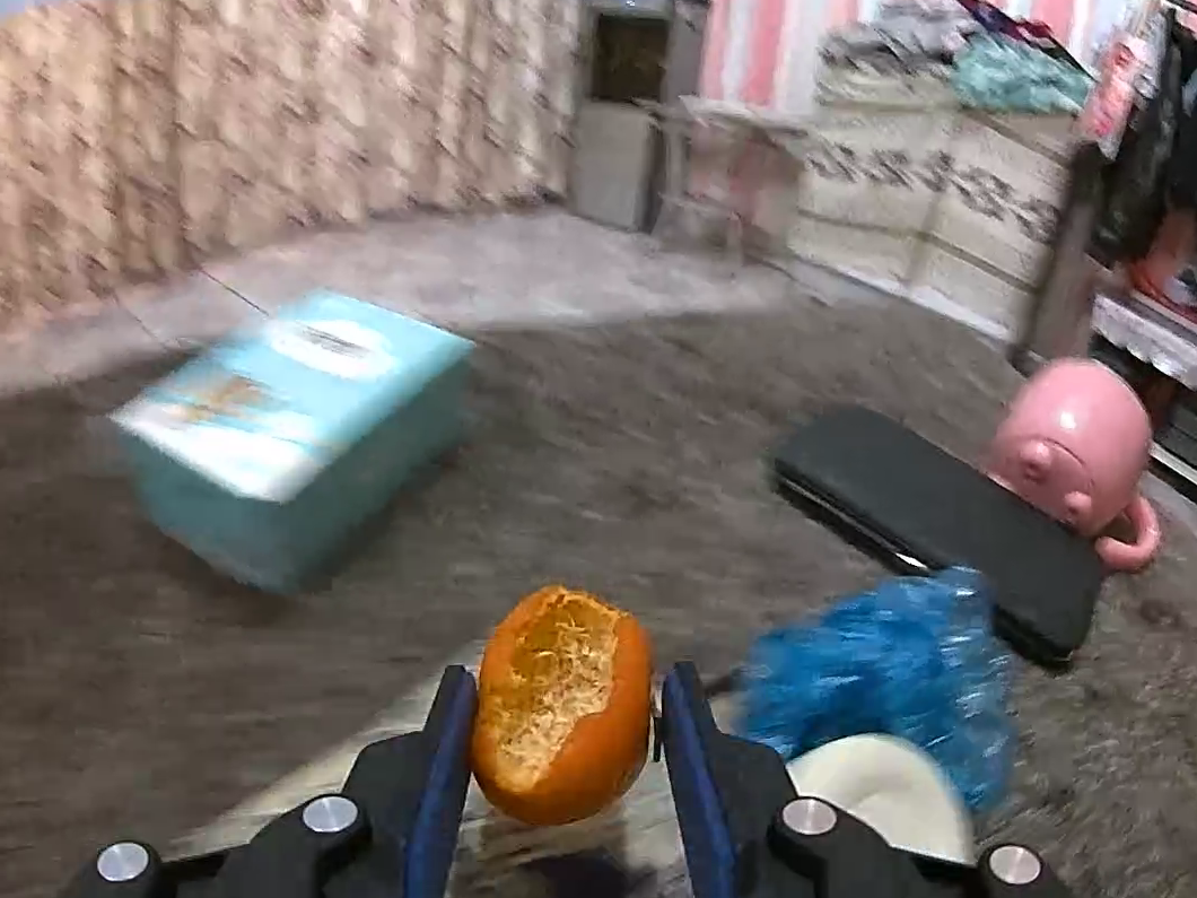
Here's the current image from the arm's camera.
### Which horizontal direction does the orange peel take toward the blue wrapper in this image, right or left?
right

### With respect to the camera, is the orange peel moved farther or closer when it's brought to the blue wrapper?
farther

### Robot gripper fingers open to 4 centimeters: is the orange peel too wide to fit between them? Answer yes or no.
No

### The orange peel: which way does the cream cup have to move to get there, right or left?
left

